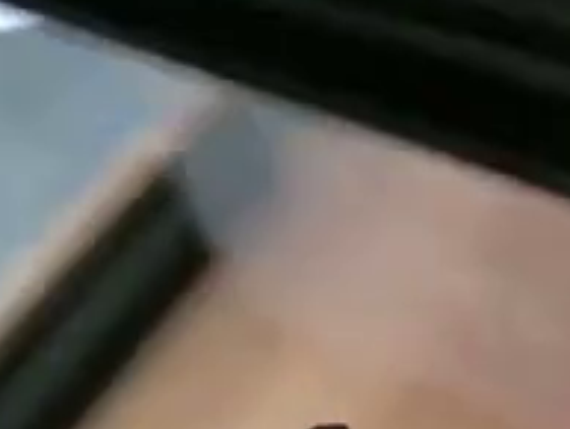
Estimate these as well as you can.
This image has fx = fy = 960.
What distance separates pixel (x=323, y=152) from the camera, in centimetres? 25
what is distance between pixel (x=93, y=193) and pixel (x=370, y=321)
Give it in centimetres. 8
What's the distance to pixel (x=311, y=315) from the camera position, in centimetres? 22
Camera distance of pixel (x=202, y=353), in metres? 0.22
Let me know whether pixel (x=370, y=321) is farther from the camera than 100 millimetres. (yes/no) yes
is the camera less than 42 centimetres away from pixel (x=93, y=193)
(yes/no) yes
